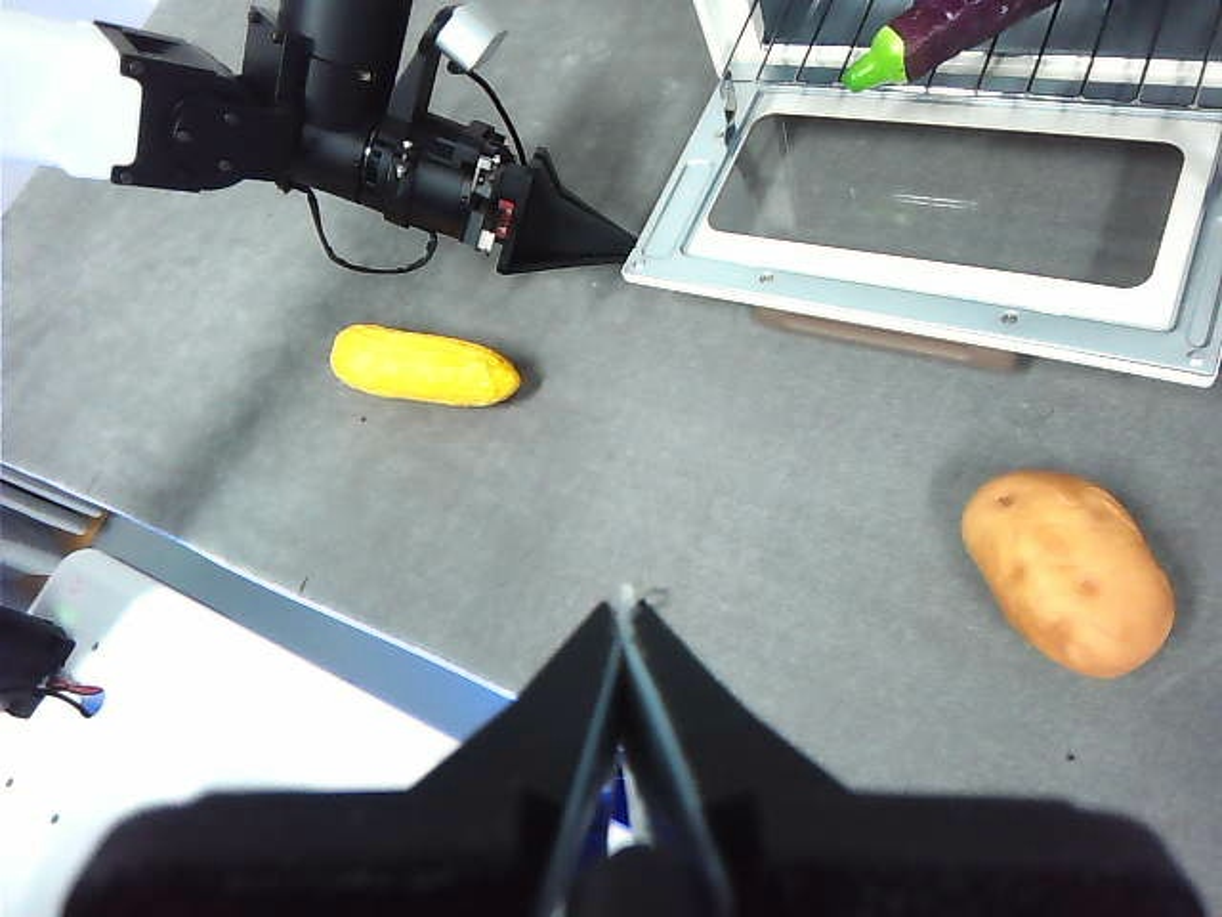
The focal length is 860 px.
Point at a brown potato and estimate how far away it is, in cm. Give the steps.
Position in the image: (1064, 570)
Endpoints: (1001, 611), (1138, 529)
Size in the image = sqrt((1138 - 1001)^2 + (611 - 529)^2) = 160 px
True size: about 6.1 cm
Depth = focal length * true size / size in the image = 860 * 6.1 / 160 = 32.8 cm
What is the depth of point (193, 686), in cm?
52.0
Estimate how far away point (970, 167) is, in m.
0.497
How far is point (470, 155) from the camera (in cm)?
44.6
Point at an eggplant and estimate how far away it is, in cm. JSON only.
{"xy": [946, 35], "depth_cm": 41.3}
